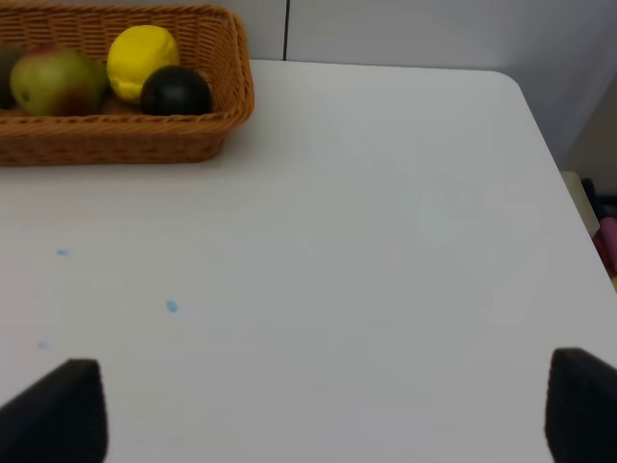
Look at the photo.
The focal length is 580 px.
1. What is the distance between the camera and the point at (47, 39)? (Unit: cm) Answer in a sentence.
The range from the camera to the point at (47, 39) is 59.5 centimeters.
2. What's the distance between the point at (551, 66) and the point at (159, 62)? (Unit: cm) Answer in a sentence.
The distance separating the point at (551, 66) and the point at (159, 62) is roughly 45.7 centimeters.
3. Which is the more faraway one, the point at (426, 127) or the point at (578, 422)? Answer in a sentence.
Comparing how far the point at (426, 127) and the point at (578, 422) are from the camera, the farther is the point at (426, 127).
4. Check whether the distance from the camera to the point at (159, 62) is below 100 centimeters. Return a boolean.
true
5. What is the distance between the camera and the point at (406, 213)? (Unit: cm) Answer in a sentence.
The point at (406, 213) lies at roughly 53.2 centimeters from the camera.
